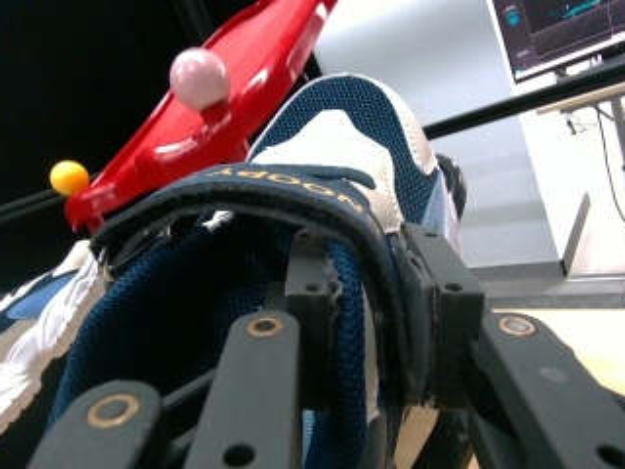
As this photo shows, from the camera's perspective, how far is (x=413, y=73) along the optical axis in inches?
64.13

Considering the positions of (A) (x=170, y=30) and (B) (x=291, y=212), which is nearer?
(B) (x=291, y=212)

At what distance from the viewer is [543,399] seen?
5.3 centimetres

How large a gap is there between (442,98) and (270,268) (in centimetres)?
165.9

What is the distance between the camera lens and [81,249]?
1.438 ft

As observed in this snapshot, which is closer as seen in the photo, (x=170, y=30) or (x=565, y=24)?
(x=565, y=24)

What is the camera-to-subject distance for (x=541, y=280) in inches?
66.83

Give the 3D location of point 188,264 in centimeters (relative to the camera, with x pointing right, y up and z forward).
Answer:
(-3.3, -0.8, 11.3)

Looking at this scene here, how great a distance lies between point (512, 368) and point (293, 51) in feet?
0.752

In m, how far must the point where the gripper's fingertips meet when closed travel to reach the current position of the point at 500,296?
1.793

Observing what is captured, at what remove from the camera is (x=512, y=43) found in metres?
1.422

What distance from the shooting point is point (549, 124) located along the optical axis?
1.630m

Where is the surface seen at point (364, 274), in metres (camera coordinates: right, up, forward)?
(0.011, -0.008, 0.089)

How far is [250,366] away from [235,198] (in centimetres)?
4.1

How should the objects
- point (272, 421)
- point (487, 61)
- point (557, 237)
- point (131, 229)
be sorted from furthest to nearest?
point (557, 237)
point (487, 61)
point (131, 229)
point (272, 421)

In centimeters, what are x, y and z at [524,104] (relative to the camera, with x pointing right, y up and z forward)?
(49.0, 30.1, 95.9)

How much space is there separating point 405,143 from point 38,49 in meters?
1.393

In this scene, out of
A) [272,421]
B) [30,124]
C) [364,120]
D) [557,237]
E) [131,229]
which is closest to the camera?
[272,421]

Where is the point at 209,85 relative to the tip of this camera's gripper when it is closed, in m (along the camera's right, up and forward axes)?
(-0.065, 0.084, 0.105)

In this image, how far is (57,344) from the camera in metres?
0.381

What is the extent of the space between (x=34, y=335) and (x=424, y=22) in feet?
5.187

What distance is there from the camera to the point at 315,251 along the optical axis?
90 mm

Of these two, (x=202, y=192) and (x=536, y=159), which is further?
(x=536, y=159)

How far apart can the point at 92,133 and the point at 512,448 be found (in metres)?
1.444

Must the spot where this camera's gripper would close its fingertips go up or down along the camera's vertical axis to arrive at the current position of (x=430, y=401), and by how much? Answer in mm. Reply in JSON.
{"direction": "down", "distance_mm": 24}

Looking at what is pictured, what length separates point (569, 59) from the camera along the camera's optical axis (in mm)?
1365

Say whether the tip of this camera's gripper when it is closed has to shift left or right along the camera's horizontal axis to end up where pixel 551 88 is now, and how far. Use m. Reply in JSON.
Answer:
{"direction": "right", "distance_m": 0.516}
